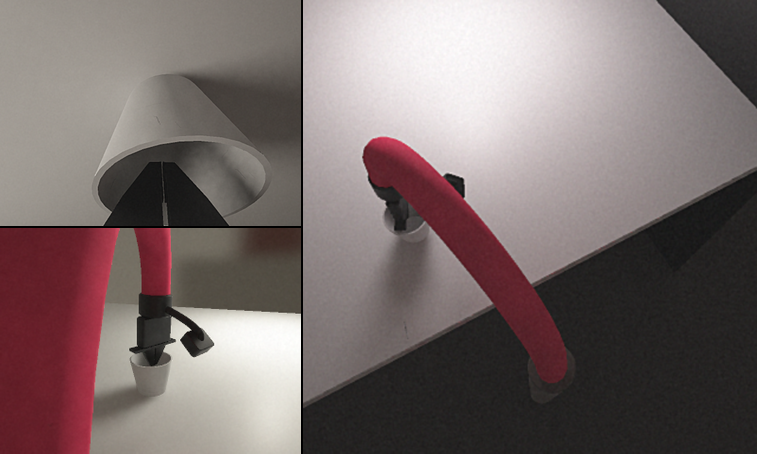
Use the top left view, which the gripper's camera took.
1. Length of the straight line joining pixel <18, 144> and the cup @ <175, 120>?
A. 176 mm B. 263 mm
A
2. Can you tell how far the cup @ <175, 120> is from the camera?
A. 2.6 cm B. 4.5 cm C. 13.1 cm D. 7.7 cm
D
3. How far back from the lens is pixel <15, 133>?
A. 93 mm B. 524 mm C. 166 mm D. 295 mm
C
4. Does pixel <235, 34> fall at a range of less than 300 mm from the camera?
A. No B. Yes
B
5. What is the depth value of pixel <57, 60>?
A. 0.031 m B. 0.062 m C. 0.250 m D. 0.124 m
D
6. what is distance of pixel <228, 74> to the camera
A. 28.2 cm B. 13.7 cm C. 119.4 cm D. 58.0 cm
B
